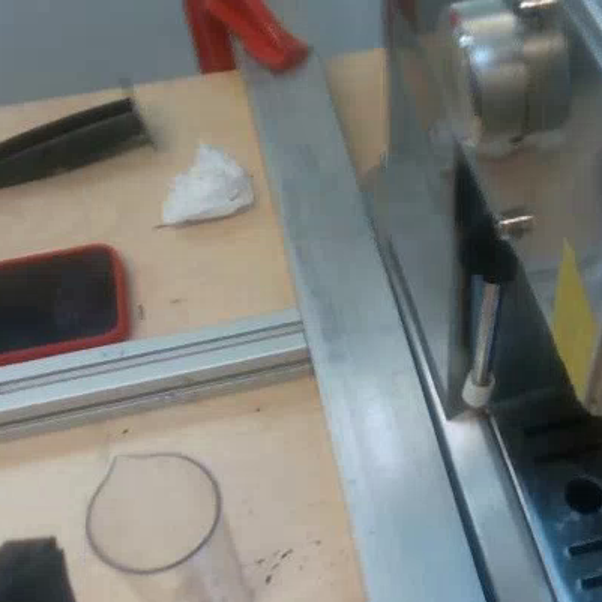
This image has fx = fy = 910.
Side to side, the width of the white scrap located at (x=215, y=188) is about 5 cm.
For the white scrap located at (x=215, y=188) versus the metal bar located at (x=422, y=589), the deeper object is the white scrap.
